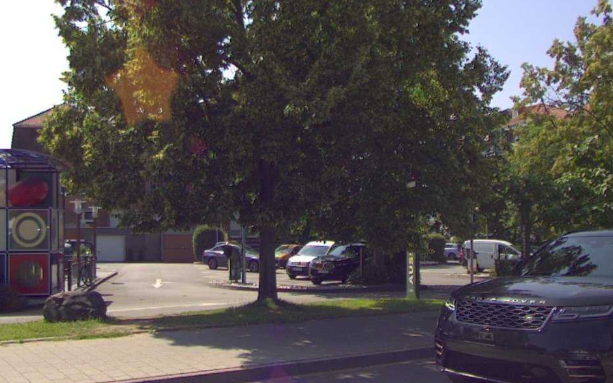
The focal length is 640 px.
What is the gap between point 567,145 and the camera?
24.2 m

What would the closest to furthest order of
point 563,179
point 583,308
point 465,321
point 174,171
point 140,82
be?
1. point 583,308
2. point 465,321
3. point 140,82
4. point 174,171
5. point 563,179

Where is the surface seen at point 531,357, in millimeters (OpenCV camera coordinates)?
(2047, 1474, 6077)

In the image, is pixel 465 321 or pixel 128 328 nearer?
pixel 465 321

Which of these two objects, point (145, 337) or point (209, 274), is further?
point (209, 274)

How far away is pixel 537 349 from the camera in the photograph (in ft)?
19.6

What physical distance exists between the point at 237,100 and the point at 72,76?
3.70 metres

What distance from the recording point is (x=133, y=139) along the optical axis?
1171 cm

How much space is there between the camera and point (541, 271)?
23.8 feet

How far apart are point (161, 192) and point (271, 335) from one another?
379cm

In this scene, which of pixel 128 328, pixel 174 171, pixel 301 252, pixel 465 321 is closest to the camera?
pixel 465 321

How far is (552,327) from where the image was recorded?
5929 millimetres

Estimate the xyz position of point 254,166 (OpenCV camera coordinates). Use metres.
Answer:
(-1.10, -0.49, 13.37)

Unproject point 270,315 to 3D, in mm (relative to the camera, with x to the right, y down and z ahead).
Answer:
(-613, 2023, 10806)

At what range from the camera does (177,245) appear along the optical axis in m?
50.2

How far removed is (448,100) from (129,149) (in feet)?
19.3

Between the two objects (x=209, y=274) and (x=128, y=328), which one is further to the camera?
(x=209, y=274)

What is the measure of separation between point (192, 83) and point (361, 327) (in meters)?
5.22

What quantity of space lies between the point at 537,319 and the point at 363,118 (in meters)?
5.51

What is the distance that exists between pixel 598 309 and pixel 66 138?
34.0 feet

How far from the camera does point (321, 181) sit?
13.6 metres

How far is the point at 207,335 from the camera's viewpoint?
347 inches

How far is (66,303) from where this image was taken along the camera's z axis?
34.4 feet
